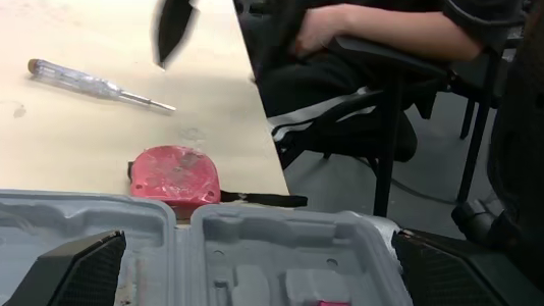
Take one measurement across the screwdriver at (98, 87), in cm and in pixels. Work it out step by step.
Real span: about 13.1 cm
Endpoints: (28, 66), (174, 110)
Apparent span = sqrt((174 - 28)^2 + (110 - 66)^2) = 152 px
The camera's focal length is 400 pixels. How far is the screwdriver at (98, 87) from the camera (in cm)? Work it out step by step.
Depth = focal length * real span / apparent span = 400 * 13.1 / 152 = 34.5 cm
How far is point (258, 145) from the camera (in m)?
0.344
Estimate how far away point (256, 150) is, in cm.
33.9
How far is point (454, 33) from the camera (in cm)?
73.5
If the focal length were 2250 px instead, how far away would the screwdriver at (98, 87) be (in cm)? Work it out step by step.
Depth = focal length * real span / apparent span = 2250 * 13.1 / 152 = 193.9 cm
